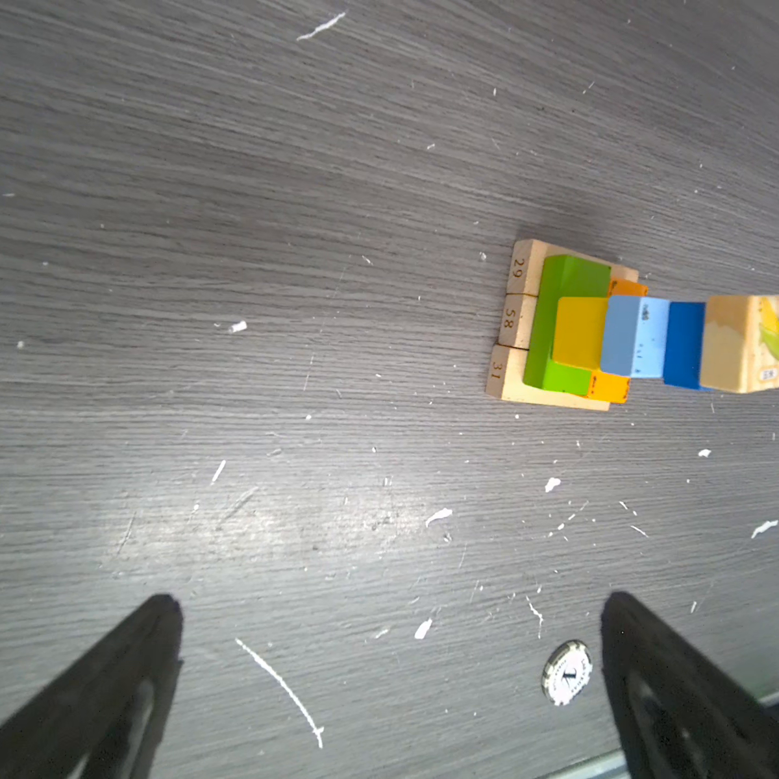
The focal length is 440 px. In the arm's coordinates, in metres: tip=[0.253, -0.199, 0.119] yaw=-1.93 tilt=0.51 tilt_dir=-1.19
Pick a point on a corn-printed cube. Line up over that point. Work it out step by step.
Corn-printed cube: at (752, 343)
Spot straight below the gripper: (284, 464)
Gap right in the picture ≈ 0.134 m
Gap up in the picture ≈ 0.053 m
Picture right, in the arm's axes = (cos(yaw), sin(yaw)) = (cos(-1.93), sin(-1.93)) = (-0.352, -0.936)
Picture up, in the arm's axes = (-sin(yaw), cos(yaw)) = (0.936, -0.352)
Move = gap right * picture right + gap up * picture up = 0.134 * (-0.352, -0.936) + 0.053 * (0.936, -0.352) = (0.002, -0.144) m
Goal = tip + move = (0.253, -0.199) + (0.002, -0.144) = (0.255, -0.343) m
Distance to move = sqrt(0.002^2 + (-0.144)^2) = 0.144 m
Lined up to begin with (within 0.02 m)? 0.144 >= 0.02, so no
